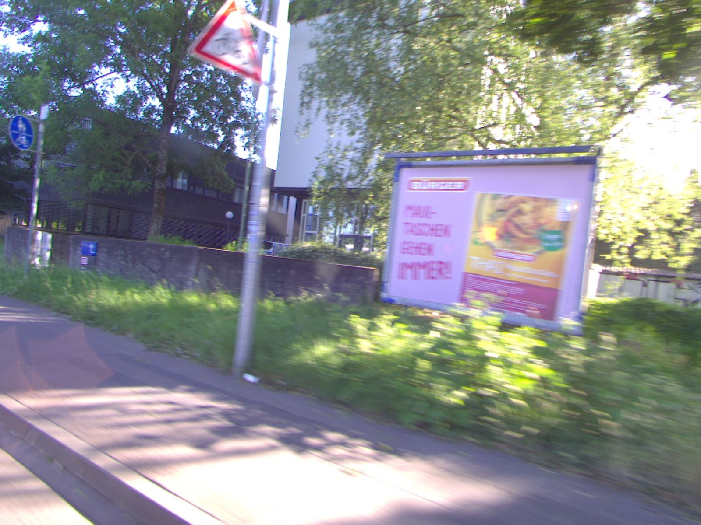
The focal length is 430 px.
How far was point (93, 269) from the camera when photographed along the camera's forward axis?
986 cm

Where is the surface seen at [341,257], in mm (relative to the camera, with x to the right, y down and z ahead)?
(-265, -134, 13596)

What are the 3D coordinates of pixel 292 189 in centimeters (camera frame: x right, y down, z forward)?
(-339, -413, 2579)

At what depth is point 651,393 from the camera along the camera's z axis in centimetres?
415

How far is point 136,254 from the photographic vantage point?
32.8 feet

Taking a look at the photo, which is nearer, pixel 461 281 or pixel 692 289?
pixel 461 281

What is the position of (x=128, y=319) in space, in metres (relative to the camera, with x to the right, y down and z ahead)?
(-3.25, 0.81, 6.54)

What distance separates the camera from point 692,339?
6.22 m

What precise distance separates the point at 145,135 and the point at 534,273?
64.5ft

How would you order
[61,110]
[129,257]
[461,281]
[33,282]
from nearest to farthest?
[461,281], [33,282], [129,257], [61,110]

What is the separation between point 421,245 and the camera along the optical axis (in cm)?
856

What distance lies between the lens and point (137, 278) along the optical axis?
974 cm

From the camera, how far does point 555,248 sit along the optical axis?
280 inches

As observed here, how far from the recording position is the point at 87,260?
11186 mm

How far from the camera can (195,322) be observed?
6601 mm

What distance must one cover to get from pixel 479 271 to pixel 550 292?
50.4 inches

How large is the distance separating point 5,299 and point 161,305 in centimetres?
293

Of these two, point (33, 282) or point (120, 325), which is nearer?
point (120, 325)

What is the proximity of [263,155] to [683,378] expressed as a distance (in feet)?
20.9

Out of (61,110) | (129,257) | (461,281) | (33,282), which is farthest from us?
(61,110)

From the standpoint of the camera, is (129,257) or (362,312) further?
(129,257)

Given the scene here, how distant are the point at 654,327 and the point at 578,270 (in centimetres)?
141

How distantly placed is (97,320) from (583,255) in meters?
7.71
